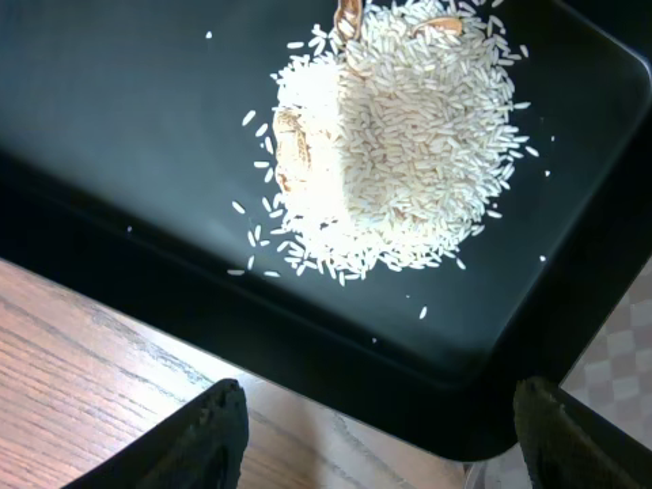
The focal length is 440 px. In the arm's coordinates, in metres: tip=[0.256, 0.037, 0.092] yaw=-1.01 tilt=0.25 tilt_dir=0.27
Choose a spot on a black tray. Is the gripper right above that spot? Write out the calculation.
Black tray: pixel (46, 192)
Going straight down, the gripper lands at: (359, 273)
Error right in the picture ~ -0.128 m
Error up in the picture ~ 0.035 m
Picture right, in the arm's axes = (cos(yaw), sin(yaw)) = (cos(-1.01), sin(-1.01)) = (0.532, -0.847)
Picture up, in the arm's axes = (-sin(yaw), cos(yaw)) = (0.847, 0.532)
Move = error right * picture right + error up * picture up = -0.128 * (0.532, -0.847) + 0.035 * (0.847, 0.532) = (-0.038, 0.127) m
Target = tip + move = (0.256, 0.037) + (-0.038, 0.127) = (0.218, 0.164) m
Distance to move = sqrt((-0.038)**2 + 0.127**2) = 0.133 m
Lined up (within 0.02 m)? 0.133 >= 0.02, so no
